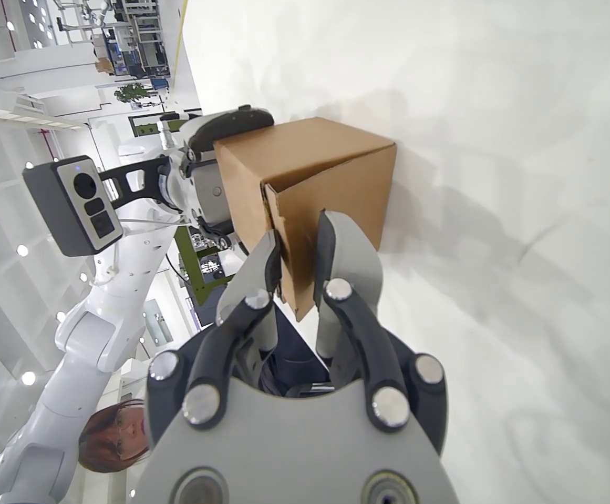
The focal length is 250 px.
<question>Tell me which of pixel 257,131 and pixel 68,9 sits nearer to the lens.</question>
<answer>pixel 257,131</answer>
<question>Tell me which of pixel 405,5 and pixel 510,465 sits nearer to the lens.</question>
<answer>pixel 405,5</answer>
<question>Tell me which of pixel 243,370 and pixel 308,74 sits nearer to the lens.</question>
<answer>pixel 243,370</answer>
<question>Report the depth value at pixel 330,252.</question>
<answer>10.6 cm</answer>
<question>Work out how far pixel 68,9 is from pixel 330,252.</question>
<answer>601.5 cm</answer>
<question>Q: distance between pixel 308,74 and pixel 405,5?</question>
<answer>9.5 cm</answer>
